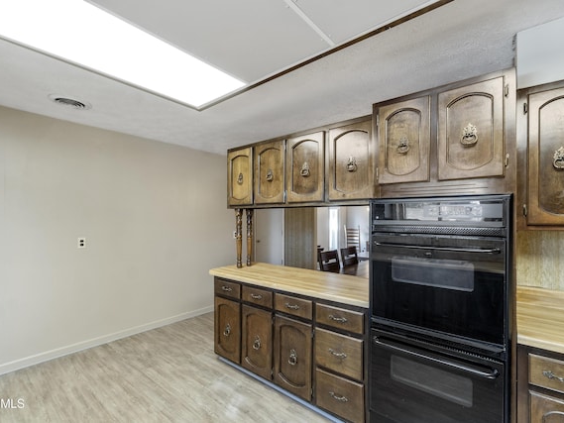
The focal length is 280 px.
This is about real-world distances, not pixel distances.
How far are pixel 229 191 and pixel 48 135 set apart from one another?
1.95 m

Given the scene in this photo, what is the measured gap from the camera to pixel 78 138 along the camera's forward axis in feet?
10.5

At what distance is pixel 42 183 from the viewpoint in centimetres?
294

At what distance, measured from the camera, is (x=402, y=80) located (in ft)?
6.90

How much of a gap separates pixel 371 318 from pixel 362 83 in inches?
67.6

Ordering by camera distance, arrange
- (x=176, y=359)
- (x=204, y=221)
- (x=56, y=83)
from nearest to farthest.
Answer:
(x=56, y=83) → (x=176, y=359) → (x=204, y=221)

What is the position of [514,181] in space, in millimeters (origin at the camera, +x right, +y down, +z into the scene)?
(1119, -142, 1312)

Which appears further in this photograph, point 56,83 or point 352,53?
point 56,83

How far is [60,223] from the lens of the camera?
10.1 feet

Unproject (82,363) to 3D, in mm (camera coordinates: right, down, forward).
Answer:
(-2025, 1548, 2918)

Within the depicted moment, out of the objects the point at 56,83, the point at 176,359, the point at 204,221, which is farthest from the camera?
the point at 204,221

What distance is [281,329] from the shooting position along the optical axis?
231cm

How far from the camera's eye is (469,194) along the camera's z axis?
1429mm

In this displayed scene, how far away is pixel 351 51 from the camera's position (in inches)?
67.6

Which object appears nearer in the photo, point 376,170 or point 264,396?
point 376,170

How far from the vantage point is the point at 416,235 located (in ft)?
5.12

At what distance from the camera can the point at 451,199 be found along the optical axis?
4.79 ft

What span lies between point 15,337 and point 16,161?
1.69 metres

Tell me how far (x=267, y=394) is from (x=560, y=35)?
3.12 m

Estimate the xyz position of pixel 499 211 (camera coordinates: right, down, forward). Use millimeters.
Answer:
(1050, 0, 1324)

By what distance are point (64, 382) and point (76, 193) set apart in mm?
1867

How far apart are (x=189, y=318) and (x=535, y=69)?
453 centimetres

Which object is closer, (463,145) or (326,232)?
(463,145)
